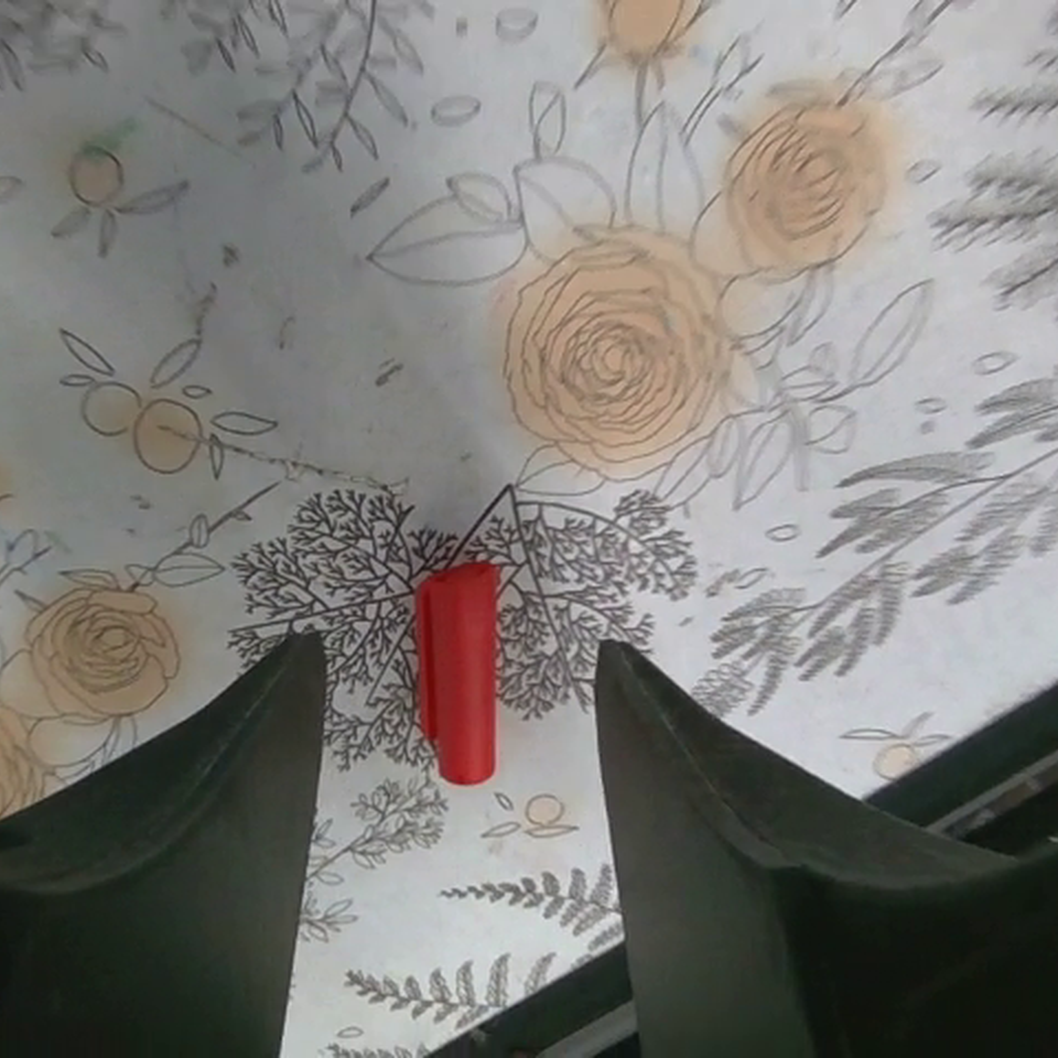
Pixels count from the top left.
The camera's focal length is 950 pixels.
From the image, the width of the red marker at pixel x=457, y=596 is estimated at 1.4 centimetres.
